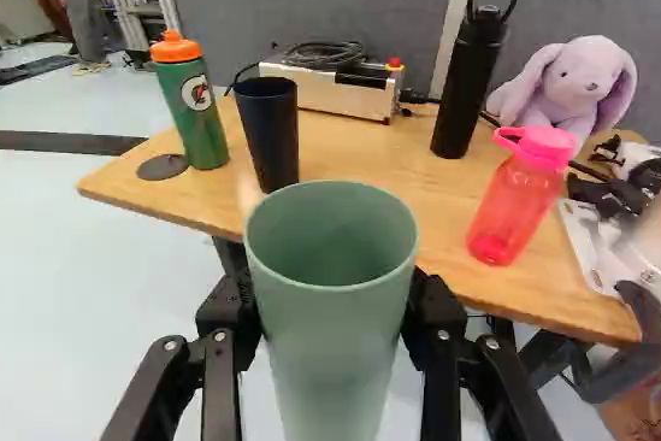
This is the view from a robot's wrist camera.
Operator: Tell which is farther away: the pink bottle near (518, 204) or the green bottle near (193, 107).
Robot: That would be the green bottle.
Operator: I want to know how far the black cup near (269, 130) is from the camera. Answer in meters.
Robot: The camera is 0.384m from the black cup near (269, 130).
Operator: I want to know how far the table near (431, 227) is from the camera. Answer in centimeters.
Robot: Close to 41.4cm.
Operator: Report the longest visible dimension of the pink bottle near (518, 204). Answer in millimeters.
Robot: Looks like 168mm.
